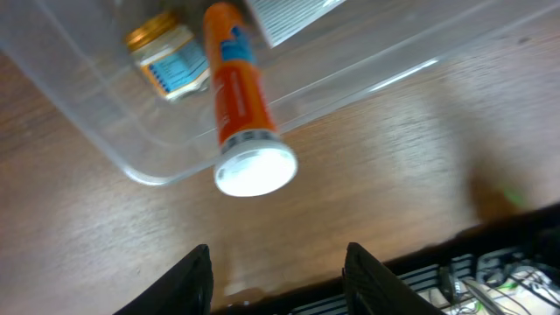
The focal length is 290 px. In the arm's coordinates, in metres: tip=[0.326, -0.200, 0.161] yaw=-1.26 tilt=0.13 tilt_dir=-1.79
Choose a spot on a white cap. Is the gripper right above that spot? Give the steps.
White cap: at (255, 167)
Spot straight below the gripper: (269, 193)
Offset right in the image ≈ -0.006 m
Offset up in the image ≈ 0.017 m
Image right, in the arm's axes = (cos(yaw), sin(yaw)) = (cos(-1.26), sin(-1.26)) = (0.306, -0.952)
Image up, in the arm's axes = (-sin(yaw), cos(yaw)) = (0.952, 0.306)
Move = offset right × image right + offset up × image up = -0.006 × (0.306, -0.952) + 0.017 × (0.952, 0.306) = (0.014, 0.011) m
New position = tip + move = (0.326, -0.200) + (0.014, 0.011) = (0.340, -0.189) m
Distance to move = √(0.014² + 0.011²) = 0.018 m
Lined up (within 0.02 m)? 0.018 < 0.02, so yes
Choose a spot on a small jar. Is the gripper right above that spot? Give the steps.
Small jar: at (166, 49)
Spot straight below the gripper: (269, 193)
Offset right in the image ≈ -0.056 m
Offset up in the image ≈ 0.047 m
Image right, in the arm's axes = (cos(yaw), sin(yaw)) = (cos(-1.26), sin(-1.26)) = (0.306, -0.952)
Image up, in the arm's axes = (-sin(yaw), cos(yaw)) = (0.952, 0.306)
Move = offset right × image right + offset up × image up = -0.056 × (0.306, -0.952) + 0.047 × (0.952, 0.306) = (0.028, 0.068) m
New position = tip + move = (0.326, -0.200) + (0.028, 0.068) = (0.354, -0.132) m
Distance to move = √(0.028² + 0.068²) = 0.074 m
Lined up (within 0.02 m)? 0.074 ≥ 0.02, so no
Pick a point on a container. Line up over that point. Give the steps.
Container: at (376, 39)
Spot straight below the gripper: (269, 193)
Offset right in the image ≈ 0.098 m
Offset up in the image ≈ 0.046 m
Image right, in the arm's axes = (cos(yaw), sin(yaw)) = (cos(-1.26), sin(-1.26)) = (0.306, -0.952)
Image up, in the arm's axes = (-sin(yaw), cos(yaw)) = (0.952, 0.306)
Move = offset right × image right + offset up × image up = 0.098 × (0.306, -0.952) + 0.046 × (0.952, 0.306) = (0.074, -0.079) m
New position = tip + move = (0.326, -0.200) + (0.074, -0.079) = (0.400, -0.279) m
Distance to move = √(0.074² + (-0.079)²) = 0.108 m
Lined up before moving (within 0.02 m)? 0.108 ≥ 0.02, so no
